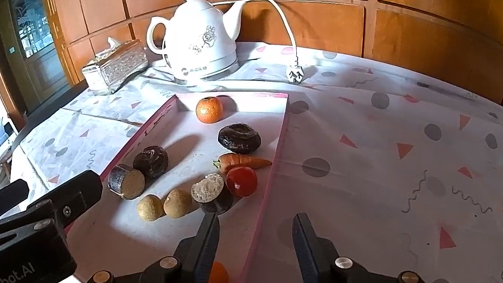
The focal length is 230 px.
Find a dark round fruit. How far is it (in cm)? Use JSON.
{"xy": [238, 138], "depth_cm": 24.5}
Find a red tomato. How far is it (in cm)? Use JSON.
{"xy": [242, 180], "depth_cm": 21.0}
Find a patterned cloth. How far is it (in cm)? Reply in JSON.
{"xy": [402, 166], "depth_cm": 23.5}
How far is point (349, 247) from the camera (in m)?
0.171
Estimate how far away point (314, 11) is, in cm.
41.2
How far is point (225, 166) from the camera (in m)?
0.231
